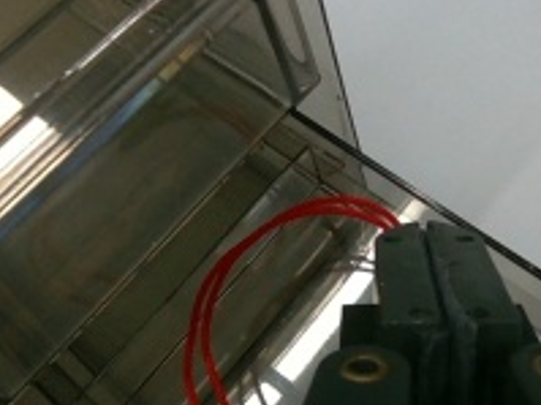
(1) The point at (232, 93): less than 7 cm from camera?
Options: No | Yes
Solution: No
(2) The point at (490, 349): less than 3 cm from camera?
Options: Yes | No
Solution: No
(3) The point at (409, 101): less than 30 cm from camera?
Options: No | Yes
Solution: Yes
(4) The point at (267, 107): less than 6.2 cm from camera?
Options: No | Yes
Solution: No
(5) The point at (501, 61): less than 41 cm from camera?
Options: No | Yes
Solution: Yes
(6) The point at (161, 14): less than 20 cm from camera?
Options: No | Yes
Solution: Yes
